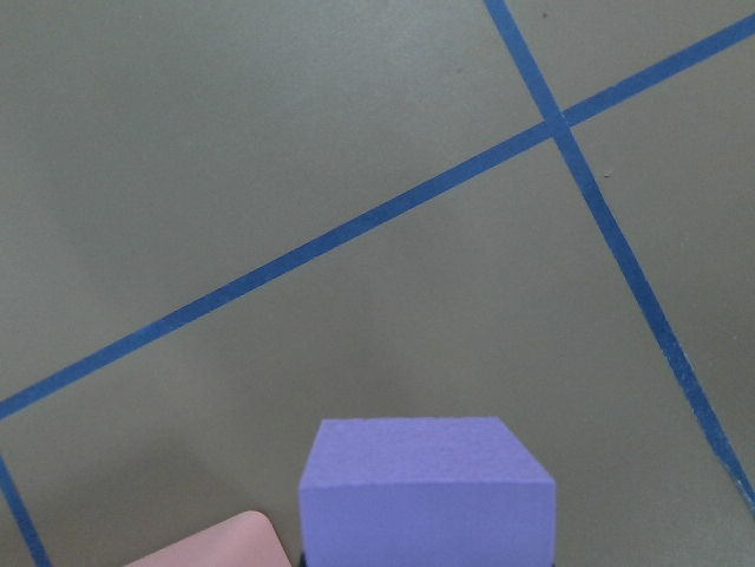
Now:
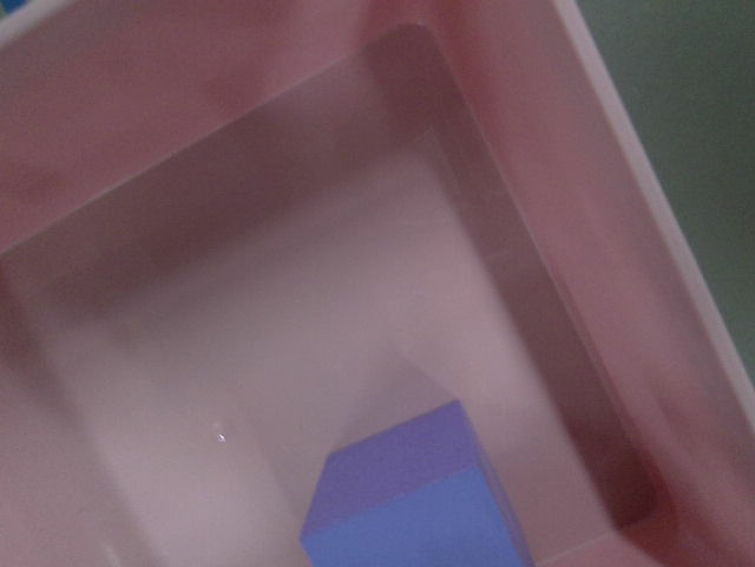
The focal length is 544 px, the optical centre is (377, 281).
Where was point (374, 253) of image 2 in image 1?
out of view
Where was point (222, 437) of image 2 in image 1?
out of view
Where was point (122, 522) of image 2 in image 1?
out of view
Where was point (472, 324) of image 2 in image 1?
out of view
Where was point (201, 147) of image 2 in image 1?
out of view
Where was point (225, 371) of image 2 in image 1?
out of view
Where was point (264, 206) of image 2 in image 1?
out of view
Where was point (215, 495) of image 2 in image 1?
out of view
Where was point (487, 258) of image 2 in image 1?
out of view
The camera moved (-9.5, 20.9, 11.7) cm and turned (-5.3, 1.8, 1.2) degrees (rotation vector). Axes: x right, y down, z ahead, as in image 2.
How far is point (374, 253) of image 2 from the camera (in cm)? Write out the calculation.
Match in image 1: out of view, so can't triangulate
Estimated depth ≈ 22.0 cm
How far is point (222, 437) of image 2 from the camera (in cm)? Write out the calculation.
Match in image 1: out of view, so can't triangulate
Estimated depth ≈ 23.2 cm
